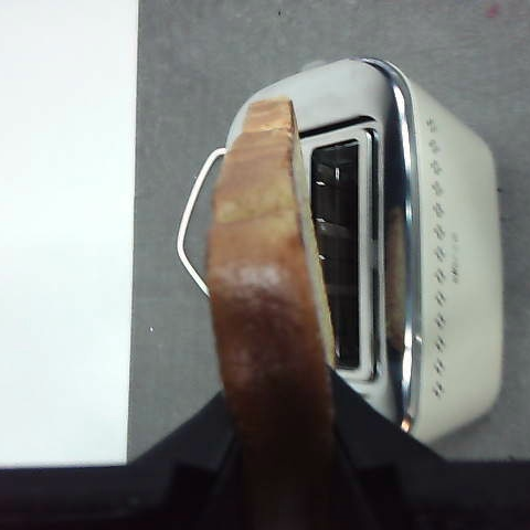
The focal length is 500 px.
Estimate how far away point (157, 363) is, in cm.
70.5
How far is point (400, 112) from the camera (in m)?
0.287
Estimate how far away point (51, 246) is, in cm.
65.4
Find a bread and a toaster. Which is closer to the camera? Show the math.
Bread: pixel (272, 325), depth ≈ 7.9 cm
Toaster: pixel (402, 184), depth ≈ 28.3 cm
Compare the depths: 7.9 < 28.3
Answer: bread
